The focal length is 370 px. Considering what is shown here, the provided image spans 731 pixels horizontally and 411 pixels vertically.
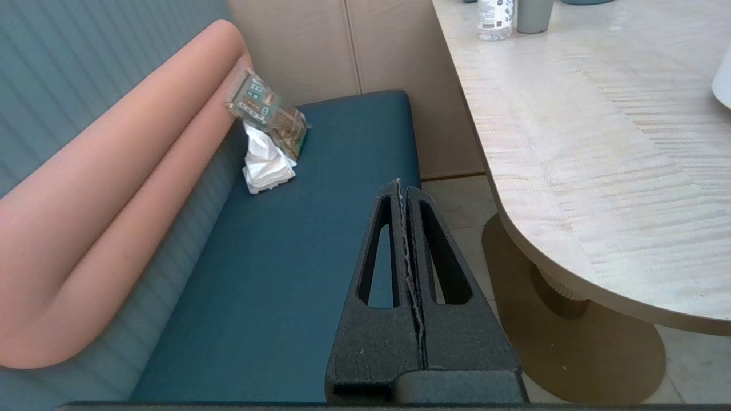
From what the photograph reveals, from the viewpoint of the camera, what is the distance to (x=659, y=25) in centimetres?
70.7

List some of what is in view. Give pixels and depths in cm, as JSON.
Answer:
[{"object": "blue bench seat", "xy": [297, 274], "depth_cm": 82.2}]

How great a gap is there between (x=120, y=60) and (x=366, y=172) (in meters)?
0.64

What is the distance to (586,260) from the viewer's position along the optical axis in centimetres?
32.6

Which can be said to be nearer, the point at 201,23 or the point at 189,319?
the point at 189,319

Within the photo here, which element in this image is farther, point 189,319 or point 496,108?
point 189,319

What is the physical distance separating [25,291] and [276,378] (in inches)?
15.02

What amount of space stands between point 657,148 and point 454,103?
122.1 cm

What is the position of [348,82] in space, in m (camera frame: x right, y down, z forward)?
(-0.088, -0.522, 1.553)

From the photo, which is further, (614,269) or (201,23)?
(201,23)

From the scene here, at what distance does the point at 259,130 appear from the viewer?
1.11 metres

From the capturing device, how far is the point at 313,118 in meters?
1.42

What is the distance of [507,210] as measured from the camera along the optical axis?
38.9cm

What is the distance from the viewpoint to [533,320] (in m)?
1.12

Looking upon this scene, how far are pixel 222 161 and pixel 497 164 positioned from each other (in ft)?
2.91

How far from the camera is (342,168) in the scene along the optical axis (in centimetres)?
112.3

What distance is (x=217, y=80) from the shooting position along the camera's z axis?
1.04 metres

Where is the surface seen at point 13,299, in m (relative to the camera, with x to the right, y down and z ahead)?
(-0.454, 0.120, 0.463)
